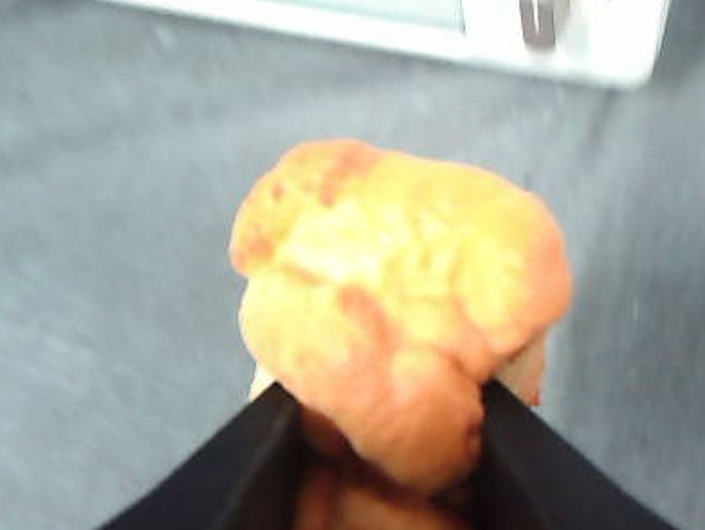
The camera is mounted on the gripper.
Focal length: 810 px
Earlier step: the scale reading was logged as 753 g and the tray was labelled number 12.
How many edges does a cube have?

A cube has twelve edges.

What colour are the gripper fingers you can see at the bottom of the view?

The gripper fingers are black.

what is distance of the point at x=213, y=447 to the camera
Answer in a sentence.

The point at x=213, y=447 lies at roughly 99 mm from the camera.

Work out how far the point at x=392, y=136 is from the camera's viewpoint. Answer in a sentence.

The photo places the point at x=392, y=136 at a depth of 322 mm.

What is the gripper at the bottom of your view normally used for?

Grasping and holding things.

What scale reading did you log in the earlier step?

753 g.

Checking: how far is the bread at pixel x=402, y=294 from my camera right now? Answer in a sentence.

In camera coordinates, the bread at pixel x=402, y=294 has a depth of 105 mm.

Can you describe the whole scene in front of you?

I see a golden-brown, lumpy piece of baked food, like bread or a bun, between two dark gripper fingers. It is above a grey surface, and part of a white object is visible at the top edge. The picture is rather blurry.

